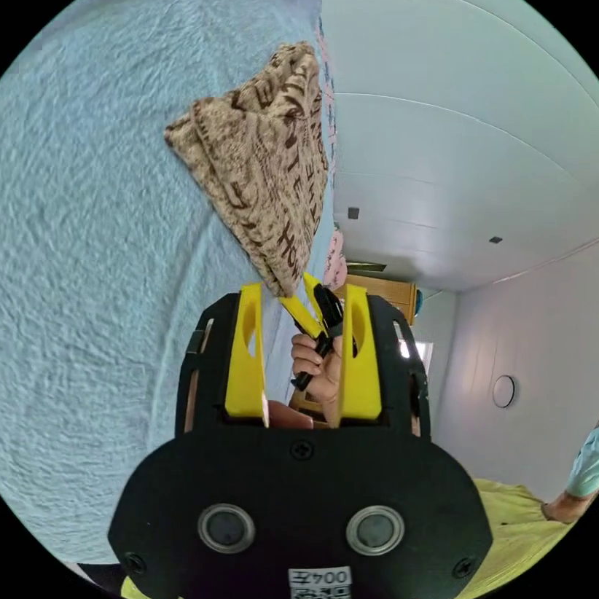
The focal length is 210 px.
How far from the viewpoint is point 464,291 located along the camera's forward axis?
3.458m

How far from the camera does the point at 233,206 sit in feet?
0.673

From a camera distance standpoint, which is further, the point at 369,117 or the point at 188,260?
the point at 369,117

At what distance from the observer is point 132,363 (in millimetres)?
131

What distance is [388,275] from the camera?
3621 mm

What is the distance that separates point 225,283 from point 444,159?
1541mm

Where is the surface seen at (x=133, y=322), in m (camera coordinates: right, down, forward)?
(-0.129, 0.019, 0.131)

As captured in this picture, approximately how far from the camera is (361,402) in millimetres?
66

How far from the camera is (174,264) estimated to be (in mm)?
166

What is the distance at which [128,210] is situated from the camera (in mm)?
107

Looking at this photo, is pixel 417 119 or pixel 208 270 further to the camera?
pixel 417 119

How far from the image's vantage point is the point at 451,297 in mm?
3812

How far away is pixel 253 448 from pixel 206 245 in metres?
0.207

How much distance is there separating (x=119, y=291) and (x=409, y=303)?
12.615ft

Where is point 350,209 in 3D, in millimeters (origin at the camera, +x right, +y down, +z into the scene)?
(503, -888, 1900)

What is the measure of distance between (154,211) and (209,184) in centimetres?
6.4

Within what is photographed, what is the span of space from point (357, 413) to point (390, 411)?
0.012 metres

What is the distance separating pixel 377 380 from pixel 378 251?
293.8cm

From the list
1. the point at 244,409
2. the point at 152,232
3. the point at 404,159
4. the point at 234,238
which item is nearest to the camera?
the point at 244,409

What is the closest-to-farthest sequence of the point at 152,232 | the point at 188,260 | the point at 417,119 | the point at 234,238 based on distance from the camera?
the point at 152,232 < the point at 188,260 < the point at 234,238 < the point at 417,119

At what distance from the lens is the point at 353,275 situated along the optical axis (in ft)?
11.915

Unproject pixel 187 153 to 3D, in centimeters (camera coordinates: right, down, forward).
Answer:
(-9.5, -12.1, 13.2)

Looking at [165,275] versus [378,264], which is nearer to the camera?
[165,275]
